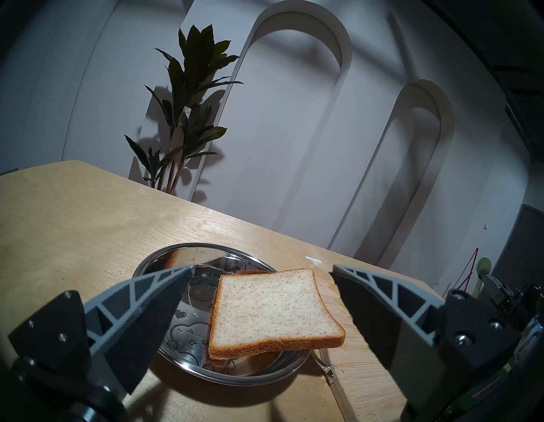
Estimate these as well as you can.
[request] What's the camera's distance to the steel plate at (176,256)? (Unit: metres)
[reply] Close to 0.237 m.
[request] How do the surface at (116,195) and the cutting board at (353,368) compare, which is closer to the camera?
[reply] Looks like the cutting board at (353,368).
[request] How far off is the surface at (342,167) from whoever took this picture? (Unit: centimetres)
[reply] About 169.6 cm.
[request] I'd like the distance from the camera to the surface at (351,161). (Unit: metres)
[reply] The depth is 1.690 m.
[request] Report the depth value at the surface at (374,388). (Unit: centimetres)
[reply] Close to 18.0 cm.
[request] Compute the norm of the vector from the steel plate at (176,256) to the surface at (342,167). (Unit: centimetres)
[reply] 168.4 cm or so.
